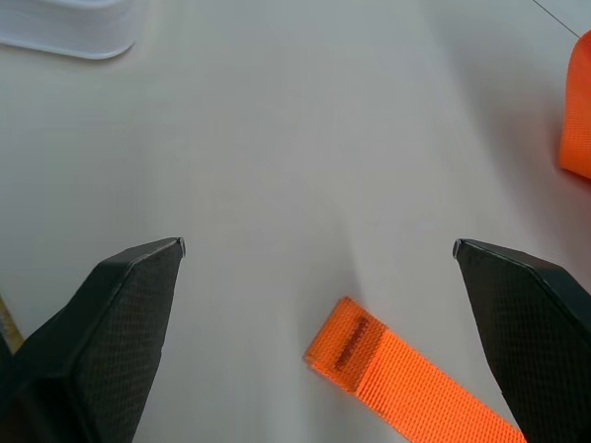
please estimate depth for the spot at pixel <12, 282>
The depth is 10 cm.

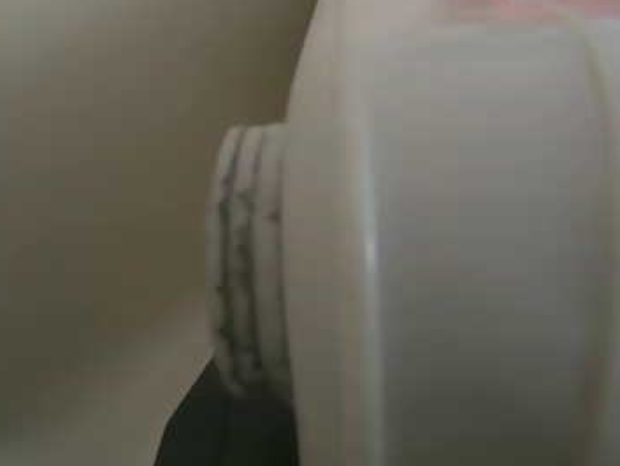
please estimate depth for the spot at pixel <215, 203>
The depth is 6 cm.

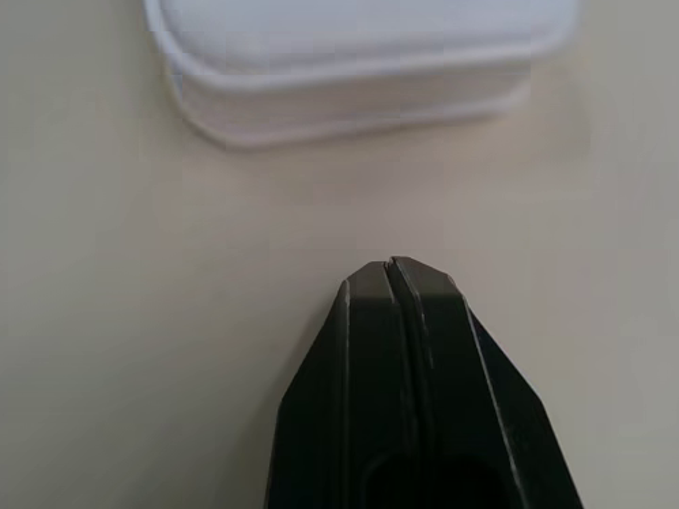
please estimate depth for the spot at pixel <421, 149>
The depth is 11 cm.

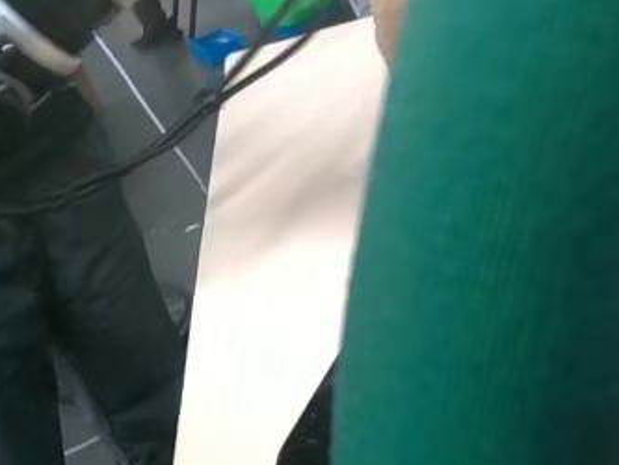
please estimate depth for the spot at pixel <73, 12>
The depth is 38 cm.

